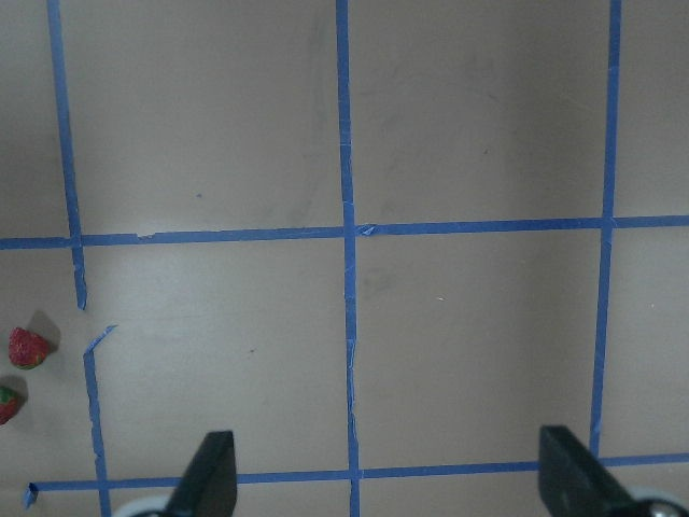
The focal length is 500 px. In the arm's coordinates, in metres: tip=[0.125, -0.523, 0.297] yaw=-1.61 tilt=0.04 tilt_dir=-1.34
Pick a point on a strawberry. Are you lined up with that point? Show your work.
Strawberry: pixel (29, 347)
Where the gripper would land: (351, 293)
Gap right in the image ≈ -0.280 m
Gap up in the image ≈ -0.037 m
Image right, in the arm's axes = (cos(yaw), sin(yaw)) = (cos(-1.61), sin(-1.61)) = (-0.039, -0.999)
Image up, in the arm's axes = (-sin(yaw), cos(yaw)) = (0.999, -0.039)
Move = gap right × image right + gap up × image up = -0.280 × (-0.039, -0.999) + (-0.037) × (0.999, -0.039) = (-0.026, 0.281) m
Goal = tip + move = (0.125, -0.523) + (-0.026, 0.281) = (0.099, -0.242) m
Distance to move = √((-0.026)² + 0.281²) = 0.282 m
Lined up (within 0.02 m)? 0.282 ≥ 0.02, so no
